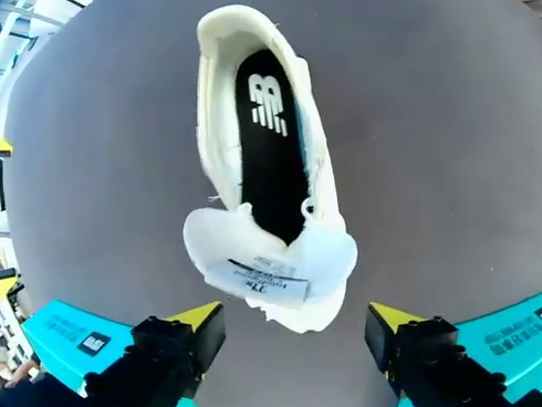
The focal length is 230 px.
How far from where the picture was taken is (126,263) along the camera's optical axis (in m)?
0.285

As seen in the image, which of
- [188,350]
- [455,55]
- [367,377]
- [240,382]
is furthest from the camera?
[240,382]

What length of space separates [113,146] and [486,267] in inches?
21.30

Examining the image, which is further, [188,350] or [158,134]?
[158,134]

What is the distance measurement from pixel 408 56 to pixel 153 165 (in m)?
0.323

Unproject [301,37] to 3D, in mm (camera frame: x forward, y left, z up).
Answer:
(209, -28, 184)

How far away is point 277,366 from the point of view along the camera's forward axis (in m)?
0.278

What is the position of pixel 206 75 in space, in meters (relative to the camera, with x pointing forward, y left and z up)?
(0.149, 0.049, 0.094)

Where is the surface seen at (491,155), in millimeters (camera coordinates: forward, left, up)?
(192, -275, 68)

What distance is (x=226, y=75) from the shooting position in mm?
167

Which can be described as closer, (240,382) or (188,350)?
(188,350)

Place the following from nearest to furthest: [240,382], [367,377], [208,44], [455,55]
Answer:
[208,44], [455,55], [367,377], [240,382]

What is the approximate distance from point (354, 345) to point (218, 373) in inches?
8.67

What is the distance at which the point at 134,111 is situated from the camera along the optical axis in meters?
0.248

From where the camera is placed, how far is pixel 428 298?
0.761 feet

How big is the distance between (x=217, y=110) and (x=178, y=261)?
7.41 inches

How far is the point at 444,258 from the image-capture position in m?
0.222

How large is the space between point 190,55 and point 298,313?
0.303 meters

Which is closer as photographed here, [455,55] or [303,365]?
[455,55]

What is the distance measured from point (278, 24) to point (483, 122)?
0.276 m

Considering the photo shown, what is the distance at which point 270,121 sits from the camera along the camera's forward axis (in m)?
0.192

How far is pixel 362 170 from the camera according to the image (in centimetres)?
22.3

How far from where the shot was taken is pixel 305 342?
0.264 meters
